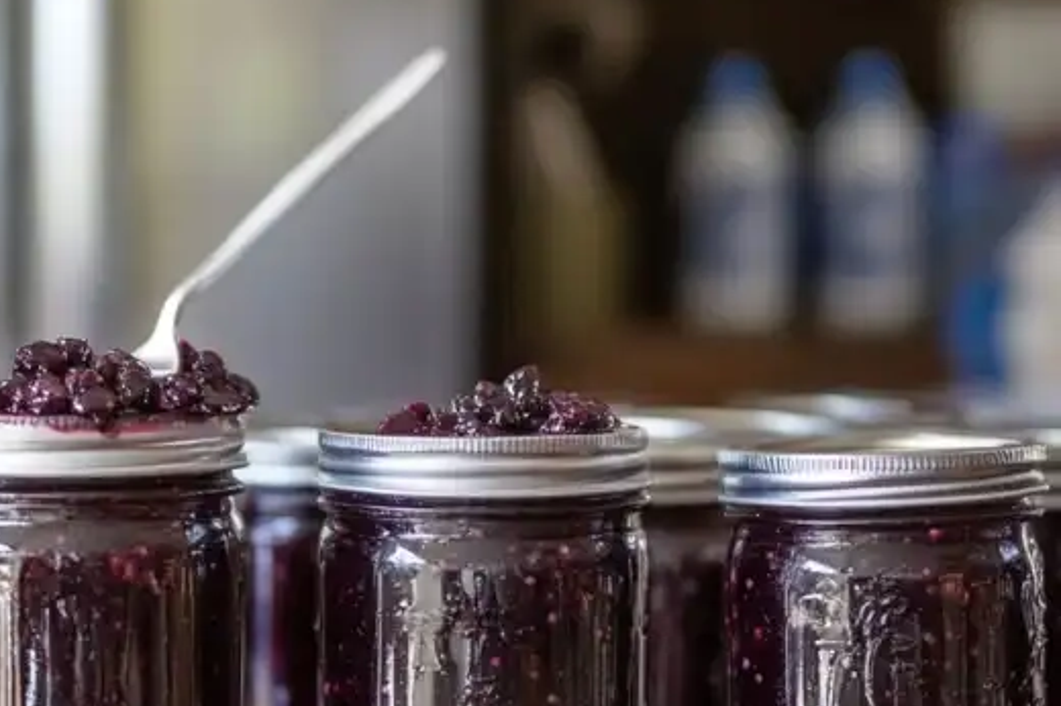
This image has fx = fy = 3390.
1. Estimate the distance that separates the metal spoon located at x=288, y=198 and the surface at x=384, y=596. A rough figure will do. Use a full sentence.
As the crow flies, the metal spoon located at x=288, y=198 to the surface at x=384, y=596 is 12 cm.
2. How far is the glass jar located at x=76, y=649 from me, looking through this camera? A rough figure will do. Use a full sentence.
Looking through the camera, the glass jar located at x=76, y=649 is about 74 cm away.
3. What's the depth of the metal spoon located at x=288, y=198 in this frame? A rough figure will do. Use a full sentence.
Measured from the camera, the metal spoon located at x=288, y=198 is 82 cm away.
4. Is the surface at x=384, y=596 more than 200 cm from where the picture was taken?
no
